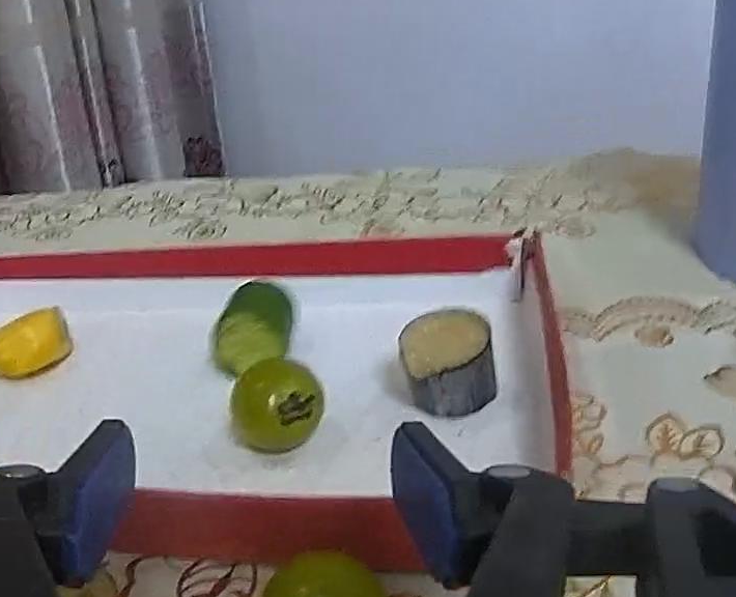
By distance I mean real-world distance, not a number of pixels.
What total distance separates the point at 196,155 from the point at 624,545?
128.4cm

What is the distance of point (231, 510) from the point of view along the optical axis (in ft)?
0.708

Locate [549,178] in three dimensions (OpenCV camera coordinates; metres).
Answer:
(0.136, -0.087, 0.560)

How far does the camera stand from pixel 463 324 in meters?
0.295

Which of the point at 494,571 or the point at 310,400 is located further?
the point at 310,400

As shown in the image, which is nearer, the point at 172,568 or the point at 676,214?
the point at 172,568

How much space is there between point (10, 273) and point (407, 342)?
0.250 m

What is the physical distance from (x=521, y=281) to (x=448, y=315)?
8.7cm

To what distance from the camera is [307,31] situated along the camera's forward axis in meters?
1.205

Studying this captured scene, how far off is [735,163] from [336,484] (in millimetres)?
270

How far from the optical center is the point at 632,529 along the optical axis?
89 mm

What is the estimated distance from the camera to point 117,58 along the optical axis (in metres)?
1.082

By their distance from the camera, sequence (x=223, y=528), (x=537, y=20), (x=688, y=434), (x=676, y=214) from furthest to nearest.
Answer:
(x=537, y=20) → (x=676, y=214) → (x=688, y=434) → (x=223, y=528)

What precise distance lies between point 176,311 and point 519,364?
181mm

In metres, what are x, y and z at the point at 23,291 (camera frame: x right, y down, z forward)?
(-0.195, -0.002, 0.410)

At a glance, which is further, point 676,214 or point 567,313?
point 676,214

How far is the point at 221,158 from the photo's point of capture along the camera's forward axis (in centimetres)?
137.2

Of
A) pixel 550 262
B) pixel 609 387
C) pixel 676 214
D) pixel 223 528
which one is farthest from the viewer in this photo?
pixel 676 214

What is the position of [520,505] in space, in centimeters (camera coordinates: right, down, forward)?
(1.9, 2.5, 9.0)

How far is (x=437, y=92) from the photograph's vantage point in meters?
1.143

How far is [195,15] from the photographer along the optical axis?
49.64 inches

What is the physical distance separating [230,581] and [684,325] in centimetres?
24.2

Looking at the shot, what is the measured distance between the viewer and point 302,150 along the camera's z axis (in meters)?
1.299
